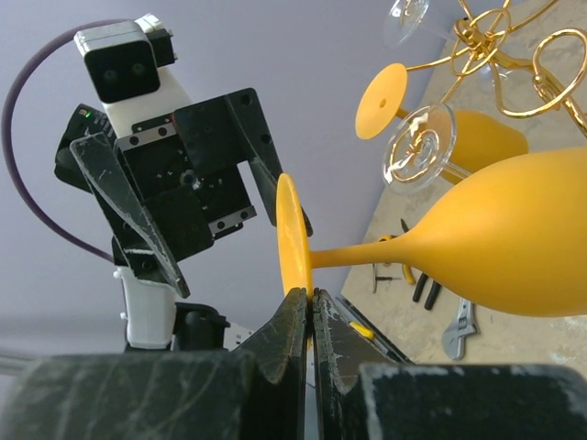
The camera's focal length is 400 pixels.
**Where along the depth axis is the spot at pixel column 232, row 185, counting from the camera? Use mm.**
Around 314mm.

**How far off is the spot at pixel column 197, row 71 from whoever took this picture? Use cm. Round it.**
Around 81cm.

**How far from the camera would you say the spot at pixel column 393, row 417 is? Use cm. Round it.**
Around 3cm.

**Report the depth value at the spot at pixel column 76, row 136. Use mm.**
Around 328mm.

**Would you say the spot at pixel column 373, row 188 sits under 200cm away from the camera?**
Yes.

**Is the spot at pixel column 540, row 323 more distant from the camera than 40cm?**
Yes.

